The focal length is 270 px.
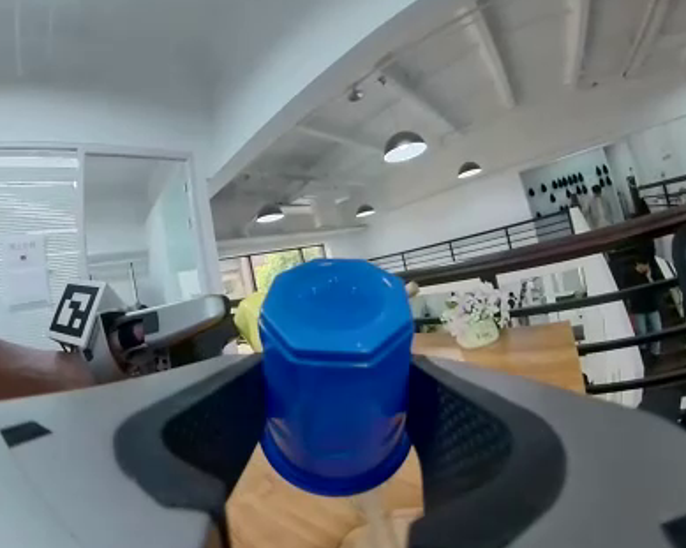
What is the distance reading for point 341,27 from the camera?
105.7cm

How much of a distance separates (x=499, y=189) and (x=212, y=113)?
6.10 m

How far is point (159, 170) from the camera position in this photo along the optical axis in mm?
1997

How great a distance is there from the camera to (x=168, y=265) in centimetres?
209.0

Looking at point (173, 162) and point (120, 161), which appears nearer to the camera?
point (120, 161)

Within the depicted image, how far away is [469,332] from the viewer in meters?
0.75

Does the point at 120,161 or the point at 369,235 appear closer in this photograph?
the point at 120,161

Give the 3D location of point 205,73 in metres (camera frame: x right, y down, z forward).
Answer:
(-1.503, -2.103, 2.151)

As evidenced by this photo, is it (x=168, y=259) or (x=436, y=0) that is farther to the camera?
(x=168, y=259)

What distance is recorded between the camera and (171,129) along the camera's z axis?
1.99 metres

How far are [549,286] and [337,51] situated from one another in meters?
6.21

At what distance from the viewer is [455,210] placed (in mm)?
6223

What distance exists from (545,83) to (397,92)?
3542mm

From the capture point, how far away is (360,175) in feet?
21.17

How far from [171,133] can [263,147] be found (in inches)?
40.30

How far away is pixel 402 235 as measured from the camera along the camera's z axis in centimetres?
716.7

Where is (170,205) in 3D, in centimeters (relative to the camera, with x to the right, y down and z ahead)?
(-157.5, -58.0, 210.2)
